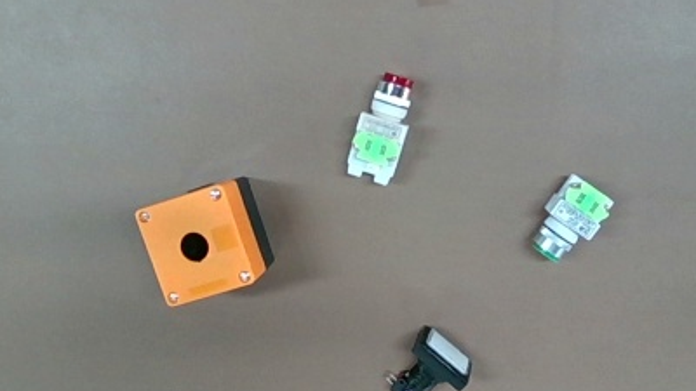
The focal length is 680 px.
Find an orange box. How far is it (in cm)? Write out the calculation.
Location: (204, 235)
Endpoints: (152, 260), (262, 223)
Size in pixels = sqrt((262 - 152)^2 + (260 - 223)^2) = 116 px
Physical size: about 8.7 cm
Distance = focal length * physical size / size in pixels = 680 * 8.7 / 116 = 51.0 cm
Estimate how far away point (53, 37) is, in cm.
54.2
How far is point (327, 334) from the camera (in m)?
0.560
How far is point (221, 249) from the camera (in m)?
0.487
